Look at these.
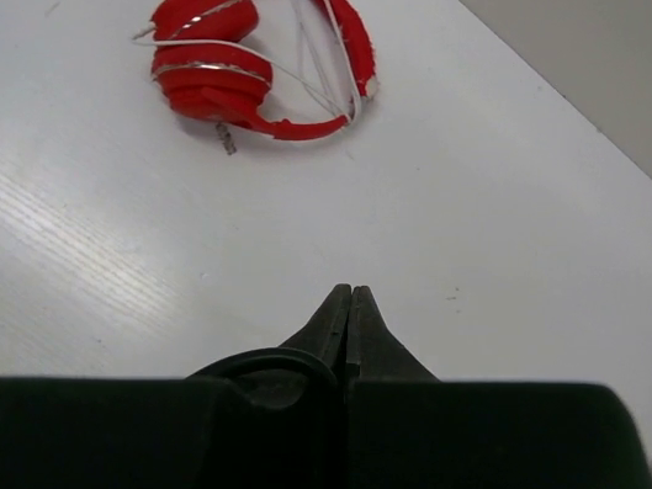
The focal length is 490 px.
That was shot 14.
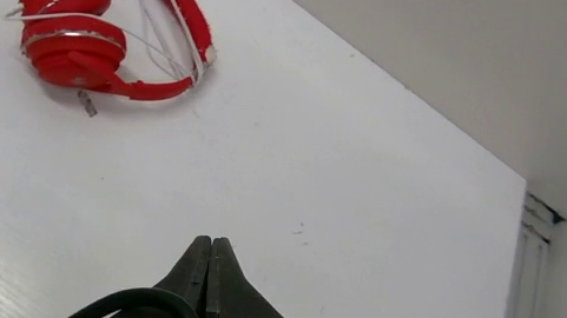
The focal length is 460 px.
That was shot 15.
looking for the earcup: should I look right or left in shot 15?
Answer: left
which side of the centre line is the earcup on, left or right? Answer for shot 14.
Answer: left
